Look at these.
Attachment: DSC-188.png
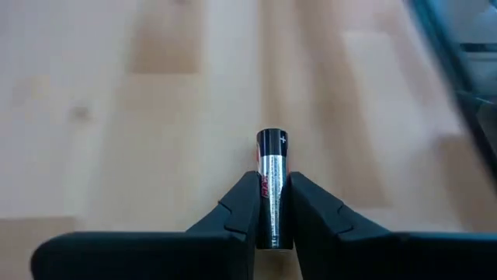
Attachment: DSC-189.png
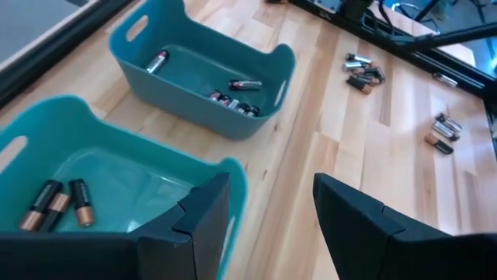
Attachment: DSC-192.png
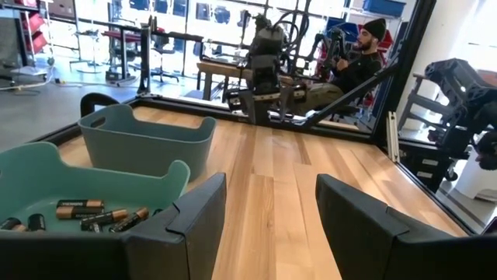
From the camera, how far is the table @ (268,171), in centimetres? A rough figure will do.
about 50 centimeters
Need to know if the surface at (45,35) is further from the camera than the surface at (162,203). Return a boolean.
true
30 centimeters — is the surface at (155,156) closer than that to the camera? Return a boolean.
false
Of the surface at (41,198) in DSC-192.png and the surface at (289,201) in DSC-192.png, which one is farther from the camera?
the surface at (289,201) in DSC-192.png
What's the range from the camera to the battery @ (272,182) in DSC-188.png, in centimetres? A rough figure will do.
about 9 centimeters
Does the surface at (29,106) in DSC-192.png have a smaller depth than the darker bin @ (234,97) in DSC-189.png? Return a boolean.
false
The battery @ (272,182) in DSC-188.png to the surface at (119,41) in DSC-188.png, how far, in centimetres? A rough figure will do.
about 11 centimeters
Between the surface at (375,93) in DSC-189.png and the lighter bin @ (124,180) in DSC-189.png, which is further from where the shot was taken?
the surface at (375,93) in DSC-189.png
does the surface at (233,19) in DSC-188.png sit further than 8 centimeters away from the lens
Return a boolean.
true
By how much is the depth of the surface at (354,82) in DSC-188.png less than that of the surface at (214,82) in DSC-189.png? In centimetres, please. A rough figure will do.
25 centimeters
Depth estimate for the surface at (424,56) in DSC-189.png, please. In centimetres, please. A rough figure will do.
about 55 centimeters
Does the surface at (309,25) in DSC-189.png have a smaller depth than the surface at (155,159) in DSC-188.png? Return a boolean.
false
